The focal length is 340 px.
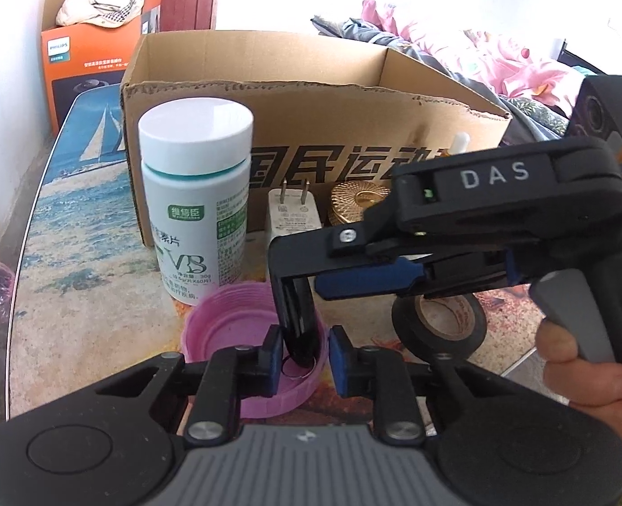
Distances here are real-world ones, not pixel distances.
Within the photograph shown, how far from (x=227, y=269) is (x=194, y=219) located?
0.134 feet

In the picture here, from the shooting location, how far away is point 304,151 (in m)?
0.207

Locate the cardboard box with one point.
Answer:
(303,101)

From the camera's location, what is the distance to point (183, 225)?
0.144 m

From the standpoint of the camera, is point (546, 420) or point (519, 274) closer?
point (546, 420)

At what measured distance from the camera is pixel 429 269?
16.8cm

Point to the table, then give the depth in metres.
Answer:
[78, 236], 0.210 metres

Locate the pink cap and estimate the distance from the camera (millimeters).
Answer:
[222, 330], 165 millimeters

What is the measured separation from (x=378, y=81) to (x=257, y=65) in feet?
0.568

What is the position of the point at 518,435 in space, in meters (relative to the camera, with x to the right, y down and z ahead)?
(0.044, 0.038, 0.052)

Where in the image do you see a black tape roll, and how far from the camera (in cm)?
(440, 323), 20.3 cm

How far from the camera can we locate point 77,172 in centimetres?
26.3

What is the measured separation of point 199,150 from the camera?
121mm

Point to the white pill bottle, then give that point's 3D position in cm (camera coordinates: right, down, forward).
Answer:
(195, 200), at (-4.9, -2.3, 13.6)

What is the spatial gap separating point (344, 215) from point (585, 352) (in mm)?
156

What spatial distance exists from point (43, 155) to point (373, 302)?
1.491 meters

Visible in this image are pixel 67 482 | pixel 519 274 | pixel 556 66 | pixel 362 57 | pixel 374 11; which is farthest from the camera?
pixel 374 11

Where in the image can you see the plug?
[294, 213]

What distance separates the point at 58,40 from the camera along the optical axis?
789 millimetres

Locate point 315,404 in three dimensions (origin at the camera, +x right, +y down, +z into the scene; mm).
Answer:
(3, 79, 163)

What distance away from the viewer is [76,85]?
3.123 feet

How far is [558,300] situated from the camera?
0.113 metres

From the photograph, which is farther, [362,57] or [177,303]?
[362,57]
